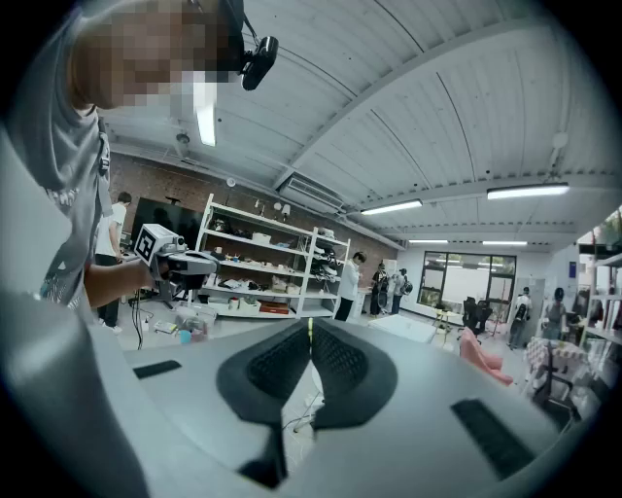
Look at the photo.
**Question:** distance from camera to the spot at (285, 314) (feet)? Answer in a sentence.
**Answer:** The depth of the spot at (285, 314) is 8.8 feet.

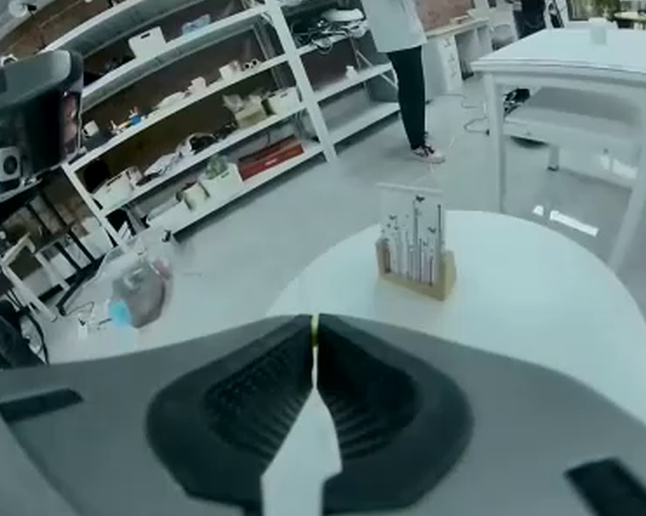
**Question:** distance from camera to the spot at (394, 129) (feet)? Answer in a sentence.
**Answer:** The depth of the spot at (394, 129) is 7.6 feet.

